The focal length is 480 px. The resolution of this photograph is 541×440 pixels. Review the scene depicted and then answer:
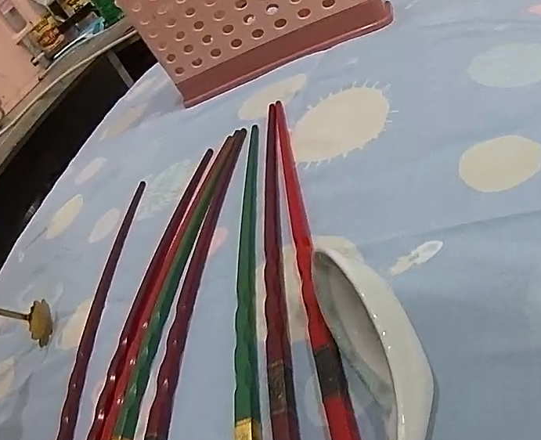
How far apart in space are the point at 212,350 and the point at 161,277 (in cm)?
6.4

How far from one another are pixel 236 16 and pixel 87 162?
217 millimetres

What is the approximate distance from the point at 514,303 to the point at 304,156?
0.14 metres

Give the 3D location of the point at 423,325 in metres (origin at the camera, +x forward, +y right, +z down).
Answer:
(0.144, 0.048, 0.033)

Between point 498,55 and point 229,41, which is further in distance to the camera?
point 229,41

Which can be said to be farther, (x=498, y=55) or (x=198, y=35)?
(x=198, y=35)

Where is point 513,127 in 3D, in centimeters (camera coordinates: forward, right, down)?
(19.0, 10.0, -4.5)

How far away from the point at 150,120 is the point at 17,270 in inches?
6.97

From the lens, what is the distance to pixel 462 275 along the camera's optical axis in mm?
150

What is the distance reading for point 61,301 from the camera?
0.30 m

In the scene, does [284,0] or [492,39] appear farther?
[284,0]

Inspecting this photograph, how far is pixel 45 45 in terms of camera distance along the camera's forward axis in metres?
1.05

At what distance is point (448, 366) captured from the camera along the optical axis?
0.425ft

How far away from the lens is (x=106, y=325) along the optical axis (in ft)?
0.80

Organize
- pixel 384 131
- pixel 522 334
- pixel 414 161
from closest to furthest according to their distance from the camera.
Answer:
pixel 522 334 → pixel 414 161 → pixel 384 131

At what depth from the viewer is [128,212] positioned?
32.4cm

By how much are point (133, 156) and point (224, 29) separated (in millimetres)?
124

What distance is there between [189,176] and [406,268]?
0.18 metres

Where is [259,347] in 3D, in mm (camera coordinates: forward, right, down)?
(176, -5, 46)

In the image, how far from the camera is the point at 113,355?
0.737ft

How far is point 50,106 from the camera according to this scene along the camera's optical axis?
0.62 m

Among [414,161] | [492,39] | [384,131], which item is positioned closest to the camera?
[414,161]

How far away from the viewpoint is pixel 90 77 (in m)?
0.77
